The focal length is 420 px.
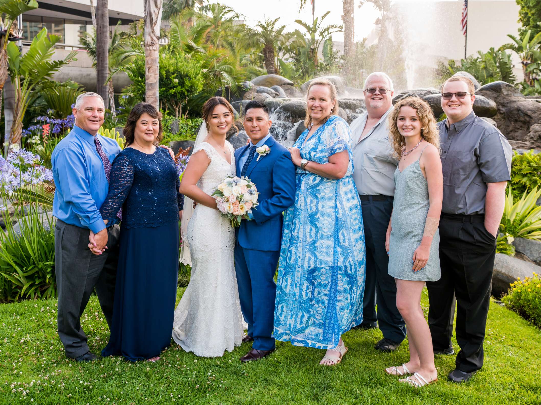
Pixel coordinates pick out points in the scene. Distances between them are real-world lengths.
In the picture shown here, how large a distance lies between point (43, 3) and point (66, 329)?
1055 inches

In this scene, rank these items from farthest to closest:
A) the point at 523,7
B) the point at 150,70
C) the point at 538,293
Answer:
the point at 523,7
the point at 150,70
the point at 538,293

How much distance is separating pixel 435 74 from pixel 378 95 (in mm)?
23079

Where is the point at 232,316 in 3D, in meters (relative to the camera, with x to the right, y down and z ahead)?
(-0.36, 1.10, 4.08)

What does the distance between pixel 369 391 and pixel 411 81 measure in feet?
67.6

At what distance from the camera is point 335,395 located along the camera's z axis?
3304mm

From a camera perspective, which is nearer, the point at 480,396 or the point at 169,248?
the point at 480,396

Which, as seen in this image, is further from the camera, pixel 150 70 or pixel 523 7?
pixel 523 7

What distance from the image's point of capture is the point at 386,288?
13.2 feet

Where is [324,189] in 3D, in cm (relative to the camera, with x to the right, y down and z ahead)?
(47, -11, 369)

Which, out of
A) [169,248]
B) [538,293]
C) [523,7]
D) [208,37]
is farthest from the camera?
[208,37]

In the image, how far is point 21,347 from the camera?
4.19 metres

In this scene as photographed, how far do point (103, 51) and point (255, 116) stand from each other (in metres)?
12.0

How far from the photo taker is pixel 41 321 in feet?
15.5

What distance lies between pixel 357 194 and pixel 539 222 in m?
5.20

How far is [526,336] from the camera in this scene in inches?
184

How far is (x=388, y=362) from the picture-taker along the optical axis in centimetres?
383

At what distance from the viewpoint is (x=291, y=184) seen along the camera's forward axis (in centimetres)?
371

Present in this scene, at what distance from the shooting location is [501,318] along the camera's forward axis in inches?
205

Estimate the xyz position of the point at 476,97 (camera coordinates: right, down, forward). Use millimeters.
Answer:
(5691, -2910, 11647)

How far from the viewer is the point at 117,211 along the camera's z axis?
3681 millimetres

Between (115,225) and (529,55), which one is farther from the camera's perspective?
(529,55)

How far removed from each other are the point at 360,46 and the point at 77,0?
56.9ft
